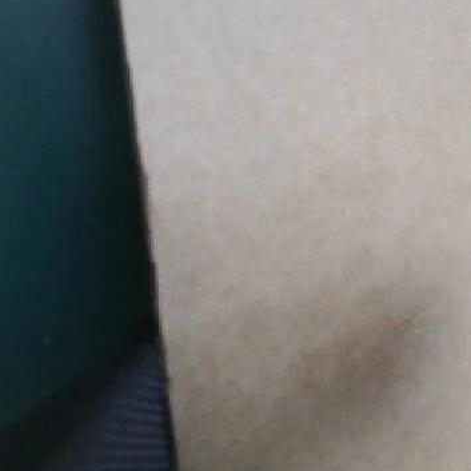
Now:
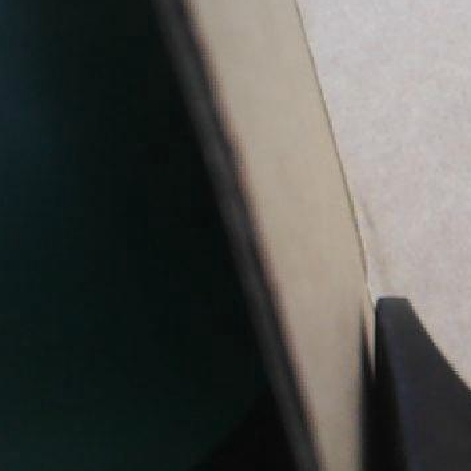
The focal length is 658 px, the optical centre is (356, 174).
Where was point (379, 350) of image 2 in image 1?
on the gripper
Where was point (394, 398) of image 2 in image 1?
on the gripper
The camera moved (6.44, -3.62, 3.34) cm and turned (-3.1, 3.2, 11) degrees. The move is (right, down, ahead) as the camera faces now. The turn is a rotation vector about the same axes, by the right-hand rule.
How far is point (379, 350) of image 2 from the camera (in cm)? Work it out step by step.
Same point in image 1: it moves with the camera, so can't triangulate
Depth by eye ≈ 9.8 cm
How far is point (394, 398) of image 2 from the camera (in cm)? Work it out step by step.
Same point in image 1: it moves with the camera, so can't triangulate
Depth by eye ≈ 8.4 cm
